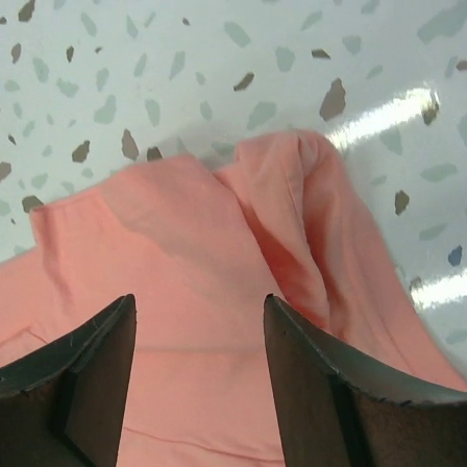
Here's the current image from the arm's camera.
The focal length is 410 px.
(1) After going 5.9 cm forward, am I still short of the pink fabric at (199, 242)? True or false?
Solution: True
(2) So if I just push forward from here, do I pass within 3 cm of the pink fabric at (199, 242)? True or false?
Solution: False
